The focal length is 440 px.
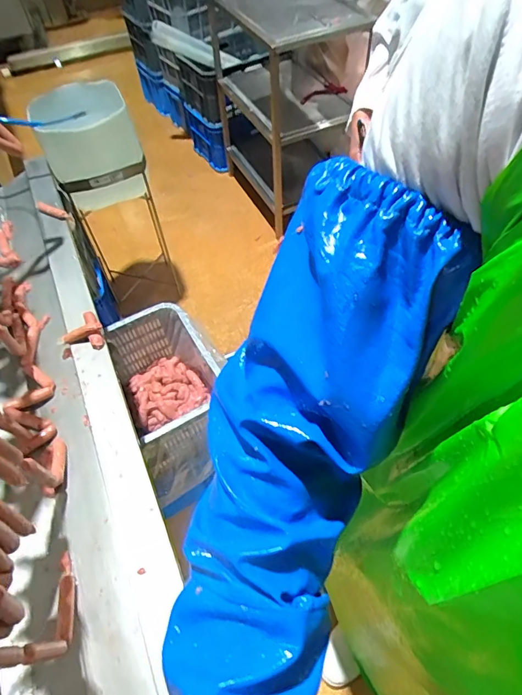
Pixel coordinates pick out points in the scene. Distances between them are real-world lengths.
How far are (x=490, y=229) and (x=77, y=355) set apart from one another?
0.869 m

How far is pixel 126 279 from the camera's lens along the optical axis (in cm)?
183.6

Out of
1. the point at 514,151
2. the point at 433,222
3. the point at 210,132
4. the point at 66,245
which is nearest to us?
the point at 514,151

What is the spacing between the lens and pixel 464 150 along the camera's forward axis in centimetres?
17.2

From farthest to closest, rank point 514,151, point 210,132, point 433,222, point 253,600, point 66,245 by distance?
point 210,132
point 66,245
point 253,600
point 433,222
point 514,151

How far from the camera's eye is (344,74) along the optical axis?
2011 millimetres

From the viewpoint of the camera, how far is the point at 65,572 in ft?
2.303

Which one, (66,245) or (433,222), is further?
(66,245)

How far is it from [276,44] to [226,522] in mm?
1717

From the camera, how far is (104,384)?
0.858 metres

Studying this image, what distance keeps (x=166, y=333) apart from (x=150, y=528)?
66.4cm

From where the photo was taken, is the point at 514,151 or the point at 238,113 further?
the point at 238,113

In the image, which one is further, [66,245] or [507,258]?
[66,245]

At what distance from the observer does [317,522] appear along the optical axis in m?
0.286

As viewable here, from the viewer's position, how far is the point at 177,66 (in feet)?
7.616

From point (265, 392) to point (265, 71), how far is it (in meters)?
2.394

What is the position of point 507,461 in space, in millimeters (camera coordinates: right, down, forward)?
(108, 50, 191)

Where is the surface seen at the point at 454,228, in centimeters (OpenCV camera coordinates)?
(8.7, -5.4, 19.6)

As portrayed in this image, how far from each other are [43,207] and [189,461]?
2.665ft

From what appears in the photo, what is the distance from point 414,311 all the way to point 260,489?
14.3 centimetres

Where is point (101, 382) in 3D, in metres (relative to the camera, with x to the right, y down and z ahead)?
(-0.316, 0.069, 0.865)

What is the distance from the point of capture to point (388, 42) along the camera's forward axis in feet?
2.973

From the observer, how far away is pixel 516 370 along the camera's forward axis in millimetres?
198
